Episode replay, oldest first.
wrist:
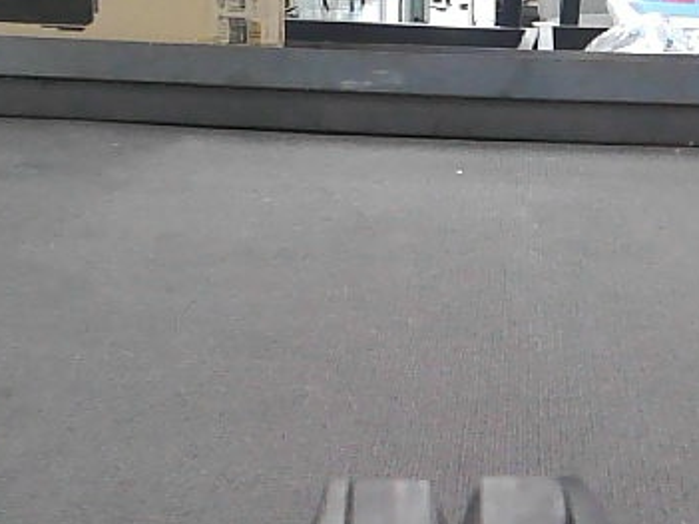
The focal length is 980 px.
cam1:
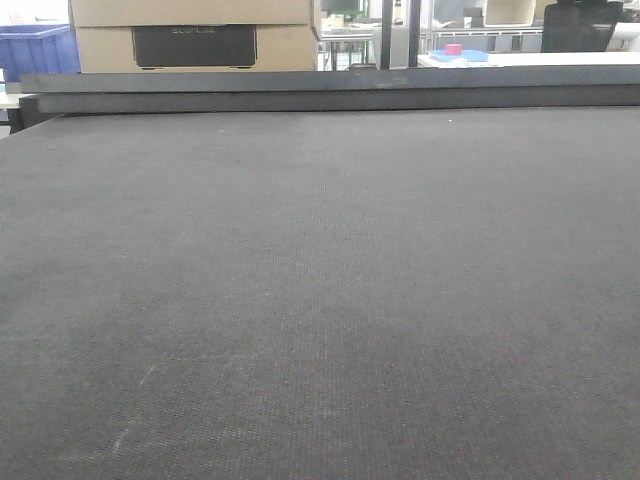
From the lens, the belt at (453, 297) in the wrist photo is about 57.6 cm away.
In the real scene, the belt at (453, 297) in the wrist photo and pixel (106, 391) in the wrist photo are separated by 20.2 cm, point to point.
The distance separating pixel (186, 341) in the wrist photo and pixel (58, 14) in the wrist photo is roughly 56.7 cm.
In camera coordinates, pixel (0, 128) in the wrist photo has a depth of 98.3 cm.
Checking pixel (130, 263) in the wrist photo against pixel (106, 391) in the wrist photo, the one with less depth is pixel (106, 391) in the wrist photo.
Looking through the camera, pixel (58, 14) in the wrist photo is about 98.9 cm away.
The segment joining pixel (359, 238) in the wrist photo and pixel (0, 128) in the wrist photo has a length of 46.7 cm.
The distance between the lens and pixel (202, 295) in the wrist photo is 59.2 cm.
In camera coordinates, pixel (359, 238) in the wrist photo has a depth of 67.6 cm.
